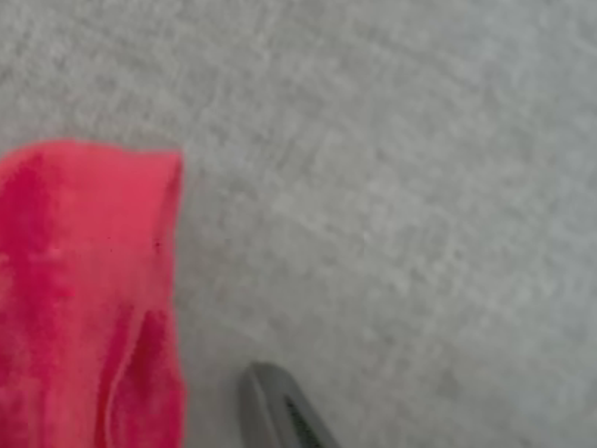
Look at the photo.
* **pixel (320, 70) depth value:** 0.12 m.
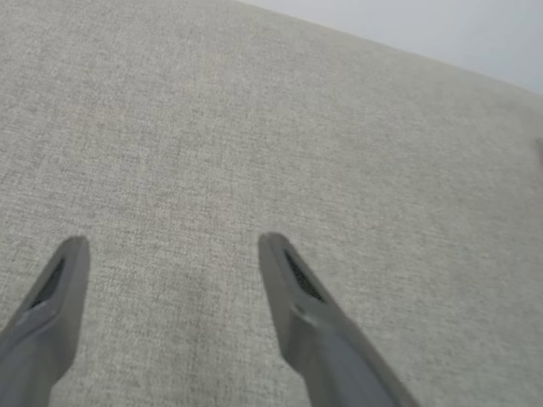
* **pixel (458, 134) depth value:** 0.28 m.
